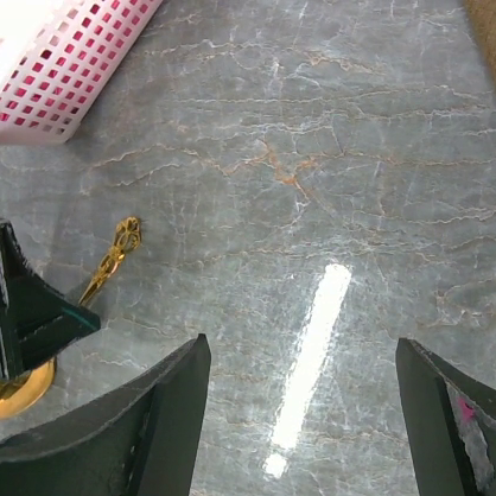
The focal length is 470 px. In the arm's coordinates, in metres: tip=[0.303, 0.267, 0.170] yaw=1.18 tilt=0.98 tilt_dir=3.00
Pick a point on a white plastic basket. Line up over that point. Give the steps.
White plastic basket: pixel (45, 76)
Spot straight below the gripper: (390, 335)
Gap right in the image ≈ -0.213 m
Gap up in the image ≈ 0.174 m
Image right, in the arm's axes = (cos(yaw), sin(yaw)) = (cos(1.18), sin(1.18)) = (0.381, 0.925)
Image up, in the arm's axes = (-sin(yaw), cos(yaw)) = (-0.925, 0.381)
Move = gap right * image right + gap up * image up = -0.213 * (0.381, 0.925) + 0.174 * (-0.925, 0.381) = (-0.242, -0.131) m
New position = tip + move = (0.303, 0.267) + (-0.242, -0.131) = (0.061, 0.136) m
Distance to move = sqrt((-0.242)^2 + (-0.131)^2) = 0.275 m
Lined up to begin with (within 0.02 m)? 0.275 >= 0.02, so no
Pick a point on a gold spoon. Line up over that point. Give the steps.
Gold spoon: pixel (14, 396)
Spot straight below the gripper: (390, 335)
Gap right in the image ≈ -0.298 m
Gap up in the image ≈ -0.050 m
Image right, in the arm's axes = (cos(yaw), sin(yaw)) = (cos(1.18), sin(1.18)) = (0.381, 0.925)
Image up, in the arm's axes = (-sin(yaw), cos(yaw)) = (-0.925, 0.381)
Move = gap right * image right + gap up * image up = -0.298 * (0.381, 0.925) + (-0.050) * (-0.925, 0.381) = (-0.067, -0.295) m
New position = tip + move = (0.303, 0.267) + (-0.067, -0.295) = (0.236, -0.028) m
Distance to move = sqrt((-0.067)^2 + (-0.295)^2) = 0.303 m
Lined up to begin with (within 0.02 m)? 0.303 >= 0.02, so no
